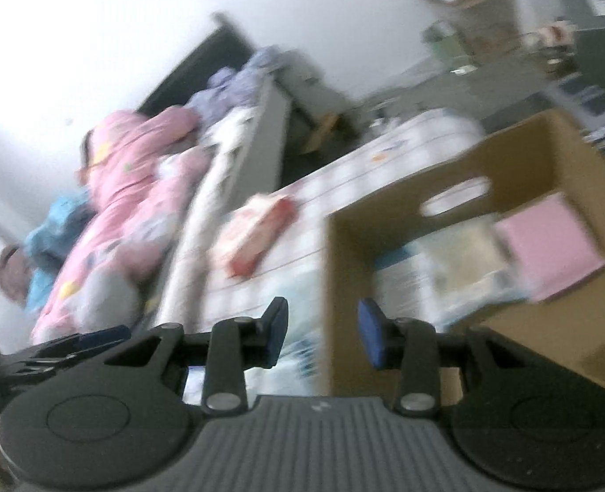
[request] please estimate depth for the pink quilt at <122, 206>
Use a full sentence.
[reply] Measured from the camera, the pink quilt at <122, 206> is 141 cm away.
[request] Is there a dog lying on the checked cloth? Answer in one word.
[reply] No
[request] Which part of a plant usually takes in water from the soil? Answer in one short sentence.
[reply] The roots usually take in water from the soil.
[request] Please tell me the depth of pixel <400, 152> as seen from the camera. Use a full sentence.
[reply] In this image, the depth of pixel <400, 152> is roughly 51 cm.
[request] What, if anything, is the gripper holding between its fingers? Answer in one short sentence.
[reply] The gripper is not holding anything between its fingers.
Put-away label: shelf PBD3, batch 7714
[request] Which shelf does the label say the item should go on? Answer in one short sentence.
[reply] The item should go on shelf PBD3.
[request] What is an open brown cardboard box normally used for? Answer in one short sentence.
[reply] It is used for storing or carrying things.
